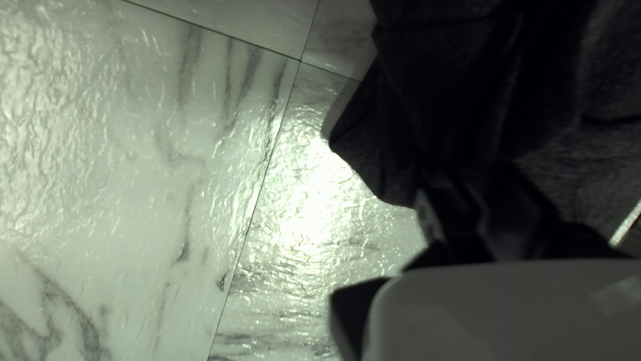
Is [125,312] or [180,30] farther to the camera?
[125,312]

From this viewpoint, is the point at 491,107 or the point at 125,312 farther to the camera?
the point at 125,312

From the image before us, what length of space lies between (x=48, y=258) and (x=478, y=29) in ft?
0.675

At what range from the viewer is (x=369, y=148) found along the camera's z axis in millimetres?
170

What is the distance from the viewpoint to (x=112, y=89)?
144mm

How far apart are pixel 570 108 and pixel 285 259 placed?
0.497 ft

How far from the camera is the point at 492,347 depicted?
0.066 meters

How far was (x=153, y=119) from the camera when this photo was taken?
6.04 inches

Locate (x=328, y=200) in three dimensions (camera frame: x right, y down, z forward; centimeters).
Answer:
(0.4, 0.6, 19.9)

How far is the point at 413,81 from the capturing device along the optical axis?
0.461 ft

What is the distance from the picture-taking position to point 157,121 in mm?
154

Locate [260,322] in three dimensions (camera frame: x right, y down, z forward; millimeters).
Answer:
(-38, 82, 226)

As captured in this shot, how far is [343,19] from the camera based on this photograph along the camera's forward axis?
0.158 meters

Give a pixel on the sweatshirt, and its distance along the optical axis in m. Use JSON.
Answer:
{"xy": [454, 87], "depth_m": 0.137}

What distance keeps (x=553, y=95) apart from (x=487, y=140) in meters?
0.025

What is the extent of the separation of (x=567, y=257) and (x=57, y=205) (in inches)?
7.63

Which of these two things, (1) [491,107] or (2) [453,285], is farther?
(1) [491,107]

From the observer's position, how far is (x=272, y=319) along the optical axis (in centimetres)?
22.8
